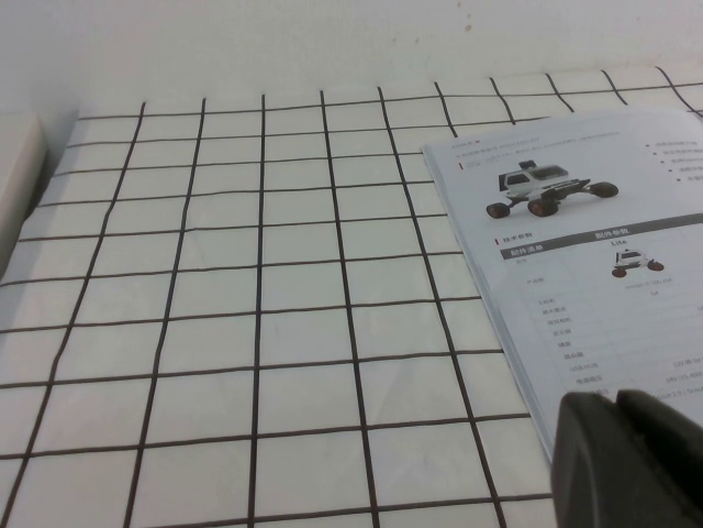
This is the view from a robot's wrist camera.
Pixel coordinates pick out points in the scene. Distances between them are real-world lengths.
1. Work out how far the spot at (449, 436) is from the spot at (525, 436).
3.4 centimeters
2. Camera-to-spot at (525, 436) range?
30.2 centimeters
3. So how far away from us is the spot at (156, 39) in this picture?
53.6 centimeters
4. Tell me the distance from the camera to the spot at (281, 507).
27.9 centimeters
5. So which is further, the spot at (458, 55) or the spot at (394, 495)?
the spot at (458, 55)
6. Estimate depth: the spot at (450, 303).
37.2 centimeters
